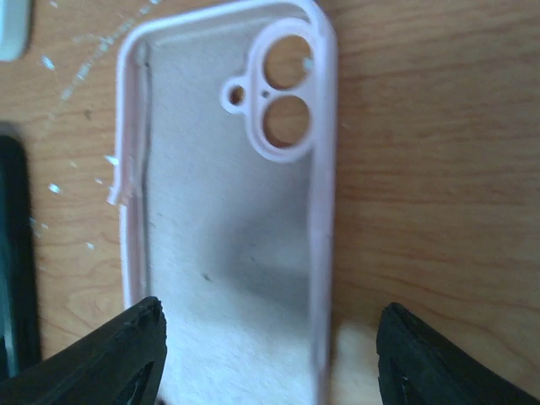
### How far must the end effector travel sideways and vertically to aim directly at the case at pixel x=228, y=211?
left: 1.6 centimetres, then up: 1.7 centimetres

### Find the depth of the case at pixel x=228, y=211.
11.5 centimetres

